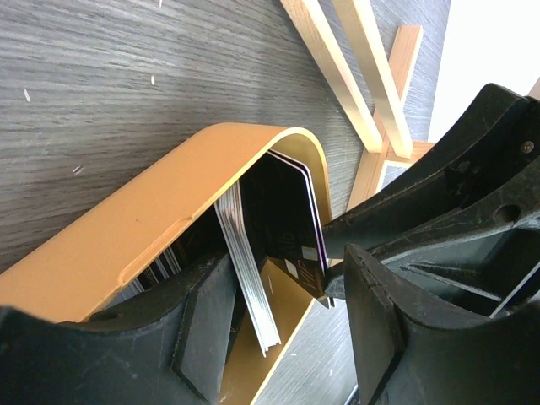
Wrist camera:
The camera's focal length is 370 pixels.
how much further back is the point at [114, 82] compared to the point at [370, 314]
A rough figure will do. 3 cm
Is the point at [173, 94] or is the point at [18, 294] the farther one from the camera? The point at [173, 94]
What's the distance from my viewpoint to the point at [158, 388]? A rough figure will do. 7 cm
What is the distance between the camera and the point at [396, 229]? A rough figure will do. 18 cm
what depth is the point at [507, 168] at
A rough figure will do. 16 cm
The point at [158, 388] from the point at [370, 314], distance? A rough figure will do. 5 cm
